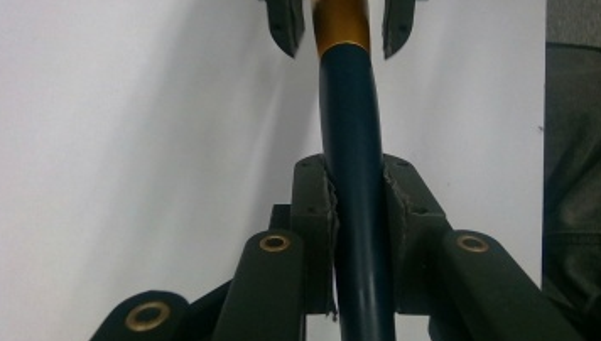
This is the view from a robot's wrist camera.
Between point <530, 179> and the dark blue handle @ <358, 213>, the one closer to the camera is the dark blue handle @ <358, 213>.
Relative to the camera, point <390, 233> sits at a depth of 8.4 cm.
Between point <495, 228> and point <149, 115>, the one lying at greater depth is point <149, 115>.
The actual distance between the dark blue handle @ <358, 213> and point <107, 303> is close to 15.0 cm.
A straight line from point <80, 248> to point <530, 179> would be 22.6 cm long.
